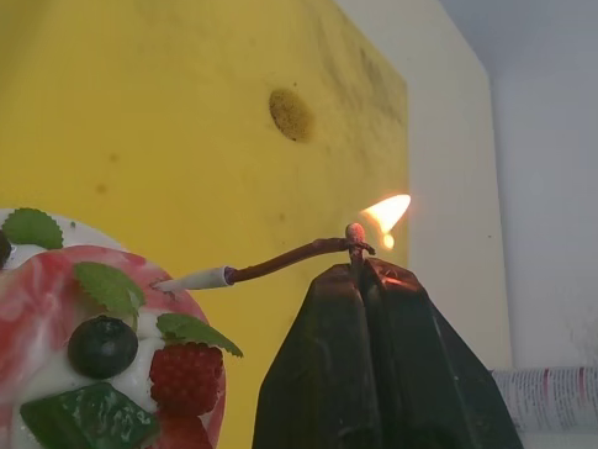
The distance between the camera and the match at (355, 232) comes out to 4.9 in.
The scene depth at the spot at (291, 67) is 13.4 in.
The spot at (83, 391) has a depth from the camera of 4.0 in.
